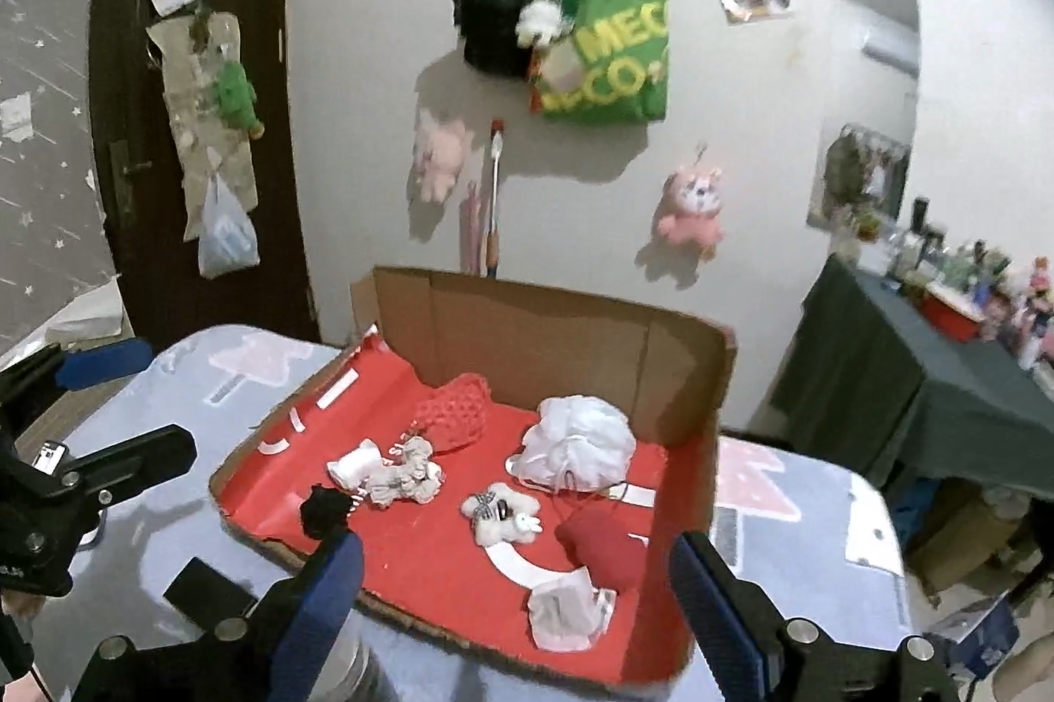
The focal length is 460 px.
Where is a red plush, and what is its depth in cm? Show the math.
Pixel: (593, 537)
Edge pixels: (585, 566), (627, 531)
Span in the image = √((627 − 585)² + (566 − 531)²) = 55 px
Actual span ≈ 3.8 cm
Distance = focal length × actual span ÷ span in the image = 460 × 3.8 ÷ 55 = 31.8 cm
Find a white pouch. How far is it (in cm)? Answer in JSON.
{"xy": [229, 234], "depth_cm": 112.0}
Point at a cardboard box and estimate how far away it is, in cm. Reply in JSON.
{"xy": [539, 342], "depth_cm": 42.4}
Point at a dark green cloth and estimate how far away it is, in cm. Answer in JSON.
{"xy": [874, 389], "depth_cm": 69.3}
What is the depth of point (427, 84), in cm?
113.5
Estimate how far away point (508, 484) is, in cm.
39.1
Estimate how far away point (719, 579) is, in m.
0.09
